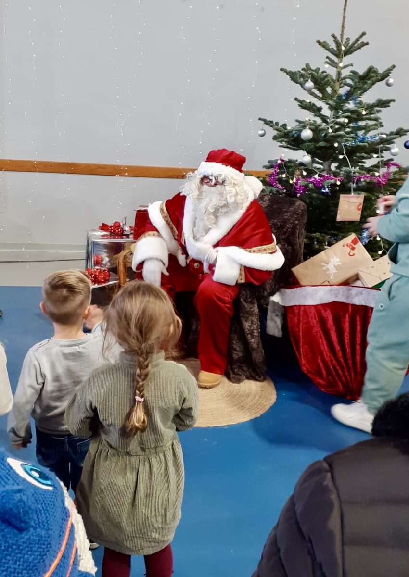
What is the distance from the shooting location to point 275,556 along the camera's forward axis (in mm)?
649

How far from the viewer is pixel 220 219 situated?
301 cm

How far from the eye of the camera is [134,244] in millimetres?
3699

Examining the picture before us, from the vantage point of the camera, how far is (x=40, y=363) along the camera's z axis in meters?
1.50

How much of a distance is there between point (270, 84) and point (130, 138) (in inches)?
67.2

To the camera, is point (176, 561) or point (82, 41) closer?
point (176, 561)

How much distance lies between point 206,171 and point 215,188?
12cm

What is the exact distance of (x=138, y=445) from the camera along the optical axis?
132 centimetres

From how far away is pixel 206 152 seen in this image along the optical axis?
18.6ft

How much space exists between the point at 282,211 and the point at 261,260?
55 centimetres

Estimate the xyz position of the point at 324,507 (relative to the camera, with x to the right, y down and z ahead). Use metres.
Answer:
(0.14, 0.25, 0.56)

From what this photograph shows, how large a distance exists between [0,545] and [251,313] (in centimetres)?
234

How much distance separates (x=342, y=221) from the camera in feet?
11.4

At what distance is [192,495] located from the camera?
2.03m

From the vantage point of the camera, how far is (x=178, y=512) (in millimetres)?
1406

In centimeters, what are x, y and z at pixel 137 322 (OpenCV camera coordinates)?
(-17, 9, 125)

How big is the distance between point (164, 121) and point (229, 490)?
4453 millimetres

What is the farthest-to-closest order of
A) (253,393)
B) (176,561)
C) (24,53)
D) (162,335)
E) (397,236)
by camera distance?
(24,53)
(253,393)
(397,236)
(176,561)
(162,335)

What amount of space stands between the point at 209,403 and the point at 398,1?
16.7 ft

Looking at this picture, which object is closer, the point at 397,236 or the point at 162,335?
the point at 162,335

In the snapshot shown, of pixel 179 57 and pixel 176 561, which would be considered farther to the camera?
pixel 179 57

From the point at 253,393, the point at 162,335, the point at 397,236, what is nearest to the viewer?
the point at 162,335

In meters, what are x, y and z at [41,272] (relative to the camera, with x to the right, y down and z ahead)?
(-1.66, -0.16, 4.95)
